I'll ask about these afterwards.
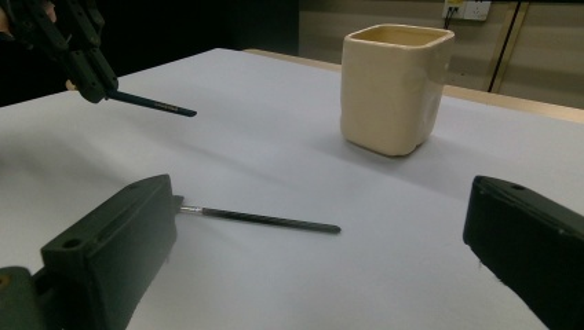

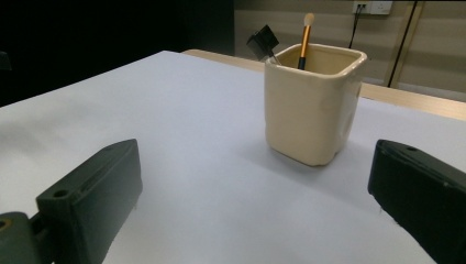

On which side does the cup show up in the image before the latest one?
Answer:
right
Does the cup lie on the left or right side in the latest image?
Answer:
right
